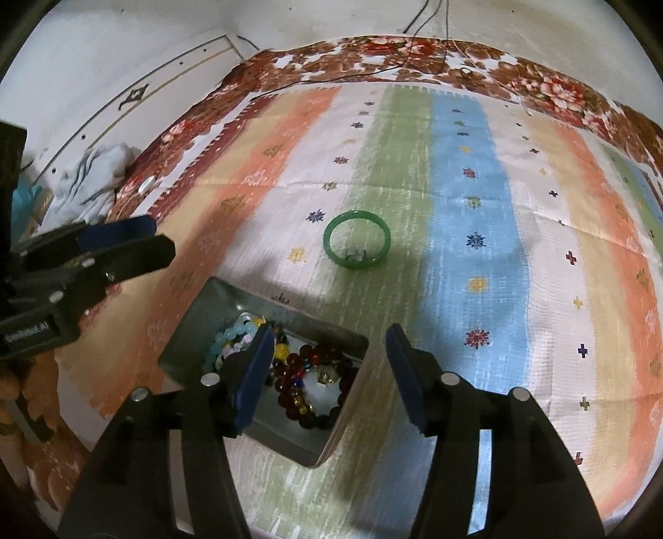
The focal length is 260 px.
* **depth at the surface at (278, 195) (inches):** 13
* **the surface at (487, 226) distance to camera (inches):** 10
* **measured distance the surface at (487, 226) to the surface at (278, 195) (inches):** 11
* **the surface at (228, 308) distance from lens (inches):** 9
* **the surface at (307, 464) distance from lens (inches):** 4
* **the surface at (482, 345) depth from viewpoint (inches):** 7
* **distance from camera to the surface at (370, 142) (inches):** 15
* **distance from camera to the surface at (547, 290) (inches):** 8
